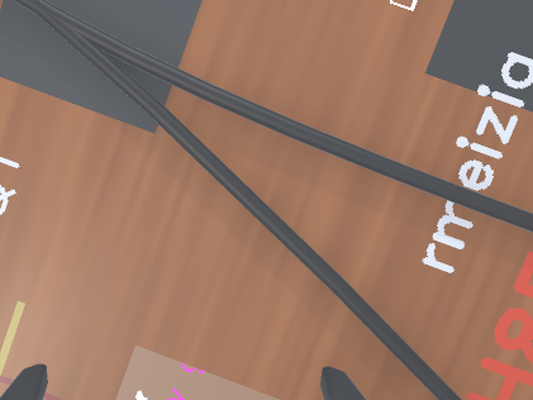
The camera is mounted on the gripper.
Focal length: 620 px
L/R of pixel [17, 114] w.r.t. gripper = left
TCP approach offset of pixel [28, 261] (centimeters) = 1.2
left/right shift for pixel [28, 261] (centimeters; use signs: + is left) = +3.0
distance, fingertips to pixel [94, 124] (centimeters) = 4.9
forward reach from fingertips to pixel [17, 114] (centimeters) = 2.0
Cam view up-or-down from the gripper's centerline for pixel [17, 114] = up
